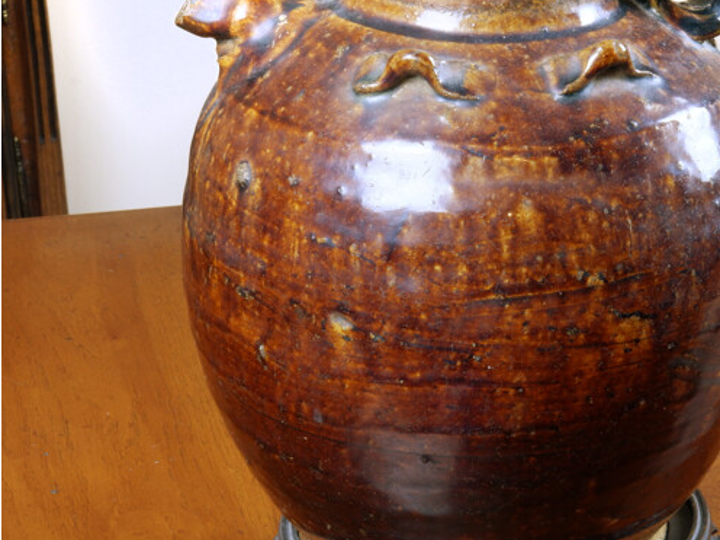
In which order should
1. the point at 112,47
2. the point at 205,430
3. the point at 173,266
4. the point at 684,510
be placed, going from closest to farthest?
the point at 684,510 < the point at 205,430 < the point at 173,266 < the point at 112,47

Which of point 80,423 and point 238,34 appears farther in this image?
point 80,423

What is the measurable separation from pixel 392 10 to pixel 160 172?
4.71 feet

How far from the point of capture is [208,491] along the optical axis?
1.16 meters

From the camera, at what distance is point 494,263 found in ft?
2.62

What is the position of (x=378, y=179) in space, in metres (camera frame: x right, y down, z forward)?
(0.01, -0.04, 0.82)

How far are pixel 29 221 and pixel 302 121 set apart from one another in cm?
79

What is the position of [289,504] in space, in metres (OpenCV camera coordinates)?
(-0.04, 0.13, 0.93)

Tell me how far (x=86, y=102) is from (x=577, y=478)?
1487mm

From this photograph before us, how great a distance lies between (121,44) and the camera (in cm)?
220

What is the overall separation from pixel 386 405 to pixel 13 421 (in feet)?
1.63

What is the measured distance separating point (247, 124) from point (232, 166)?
2 cm

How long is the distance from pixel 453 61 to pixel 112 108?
4.76ft

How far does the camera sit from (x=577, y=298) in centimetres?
80

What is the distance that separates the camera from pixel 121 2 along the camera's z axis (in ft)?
7.14

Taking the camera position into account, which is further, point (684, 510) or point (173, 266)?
point (173, 266)

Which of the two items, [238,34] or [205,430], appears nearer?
[238,34]

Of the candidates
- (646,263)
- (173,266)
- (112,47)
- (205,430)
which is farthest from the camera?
(112,47)

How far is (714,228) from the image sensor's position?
33.1 inches

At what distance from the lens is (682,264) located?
82 centimetres

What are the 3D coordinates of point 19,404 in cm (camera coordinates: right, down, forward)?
(-26, 10, 127)

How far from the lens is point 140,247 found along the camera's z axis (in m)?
1.50

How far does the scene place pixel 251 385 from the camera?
88cm
